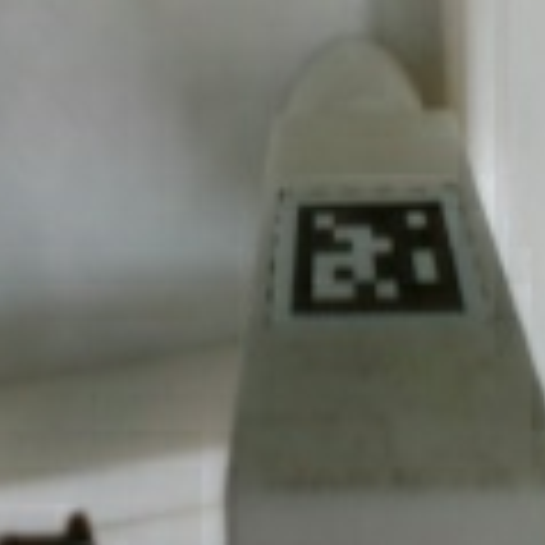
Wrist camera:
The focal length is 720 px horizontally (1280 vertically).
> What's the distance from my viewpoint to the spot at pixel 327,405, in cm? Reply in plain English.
From where the picture was taken, the spot at pixel 327,405 is about 7.0cm away.
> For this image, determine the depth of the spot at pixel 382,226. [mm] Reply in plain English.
The spot at pixel 382,226 appears at a camera distance of 94mm.
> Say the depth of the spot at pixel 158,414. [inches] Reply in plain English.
Relative to the camera, the spot at pixel 158,414 sits at a depth of 5.8in.
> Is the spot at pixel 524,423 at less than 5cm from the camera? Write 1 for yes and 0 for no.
0
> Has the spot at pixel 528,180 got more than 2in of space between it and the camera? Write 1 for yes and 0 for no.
1
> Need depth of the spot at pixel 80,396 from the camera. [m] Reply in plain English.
The spot at pixel 80,396 is at a depth of 0.156m.
